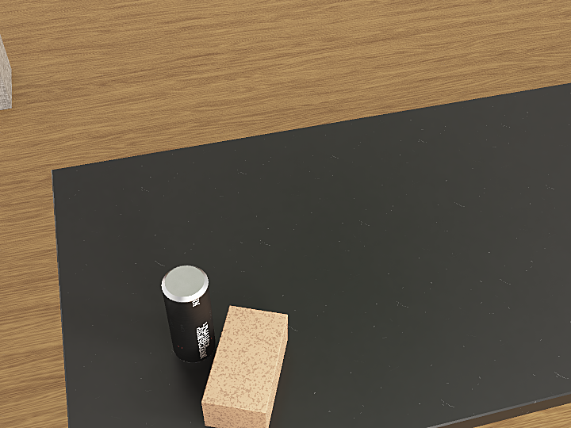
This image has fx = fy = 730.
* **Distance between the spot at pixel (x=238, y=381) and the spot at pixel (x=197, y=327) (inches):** 3 inches
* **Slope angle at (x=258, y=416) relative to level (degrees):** 90°
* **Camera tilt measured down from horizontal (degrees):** 47°
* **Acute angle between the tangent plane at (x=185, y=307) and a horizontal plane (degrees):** 90°
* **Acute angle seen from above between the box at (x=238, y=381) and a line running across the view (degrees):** 79°
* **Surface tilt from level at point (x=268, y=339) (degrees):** 0°
